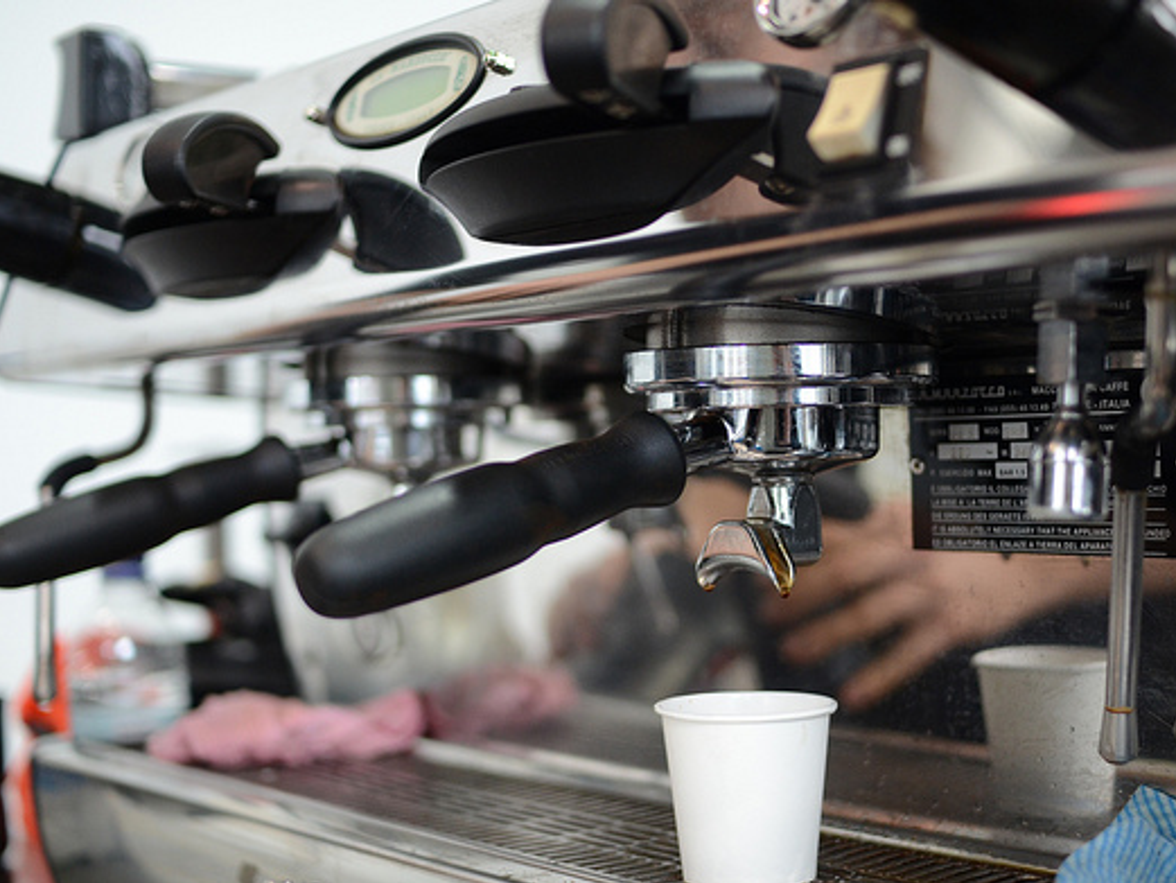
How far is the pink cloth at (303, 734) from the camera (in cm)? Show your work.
Opposite edges: (153, 734), (423, 733)
Real size ~ 18.1 cm
Size in the image = sqrt((423 - 153)**2 + (734 - 733)**2) = 270 px
Focal length ~ 1350 px
Depth = focal length * real size / size in the image = 1350 * 18.1 / 270 = 90.5 cm
